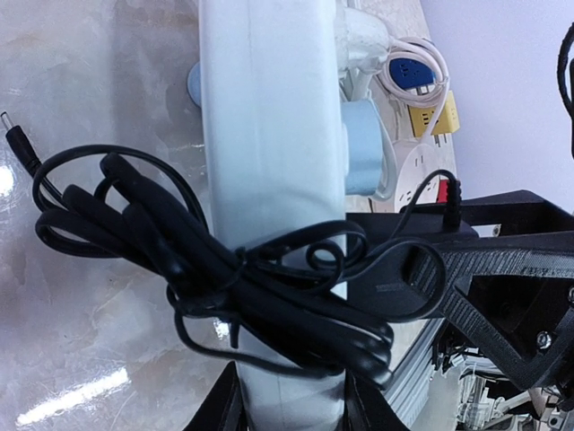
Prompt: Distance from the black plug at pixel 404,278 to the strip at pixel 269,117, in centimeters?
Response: 6.6 cm

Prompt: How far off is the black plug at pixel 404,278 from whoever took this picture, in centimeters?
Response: 9.6 cm

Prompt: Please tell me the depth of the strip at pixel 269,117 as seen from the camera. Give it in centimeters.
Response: 6.4 cm

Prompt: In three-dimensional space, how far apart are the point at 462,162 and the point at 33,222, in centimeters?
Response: 77.2 cm

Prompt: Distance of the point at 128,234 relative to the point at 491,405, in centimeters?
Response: 160.0 cm

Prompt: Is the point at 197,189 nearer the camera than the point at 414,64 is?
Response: Yes

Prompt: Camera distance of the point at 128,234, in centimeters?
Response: 6.2 cm

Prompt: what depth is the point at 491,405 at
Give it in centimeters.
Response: 103.8 cm

